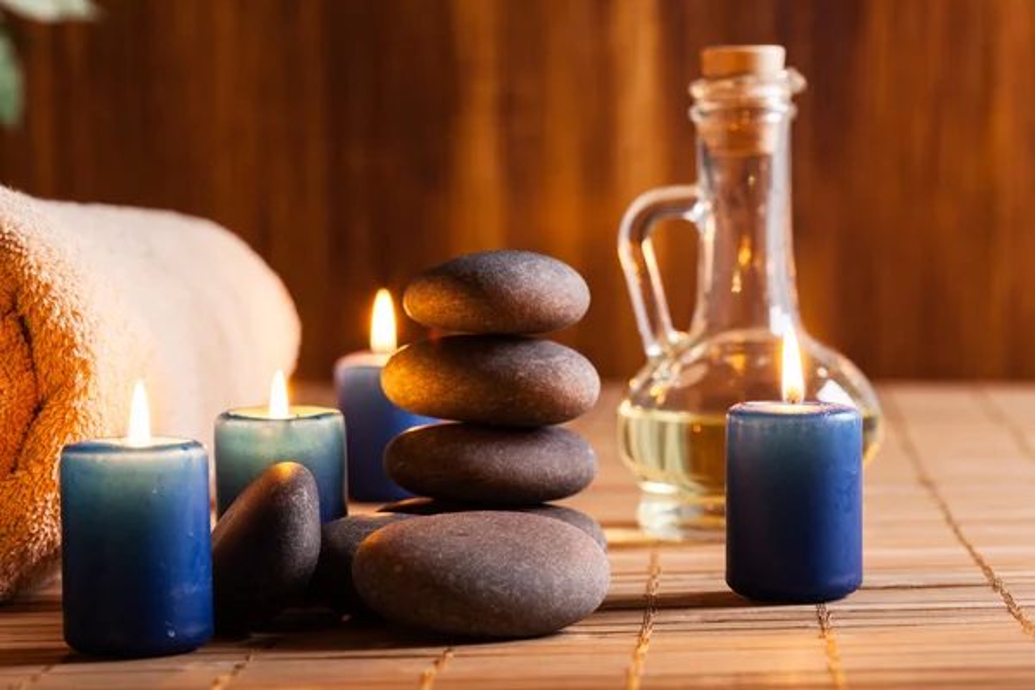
What's the real length of the stack of stones, longest dimension?
Answer: 11.3 cm.
Figure out the length of the smooth gray stone at pixel 483,573.
Answer: 6.7 cm.
Camera distance of the cork stopper at pixel 740,128?
Answer: 74.2 cm.
how long the cork stopper at pixel 740,128 is?
Answer: 3.6 cm.
